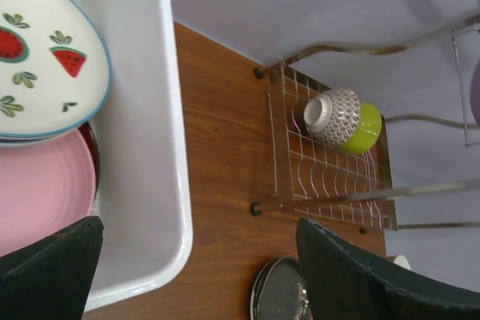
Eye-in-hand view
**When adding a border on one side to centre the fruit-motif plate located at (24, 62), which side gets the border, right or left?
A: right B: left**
B

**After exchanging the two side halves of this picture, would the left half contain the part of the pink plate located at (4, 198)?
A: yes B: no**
B

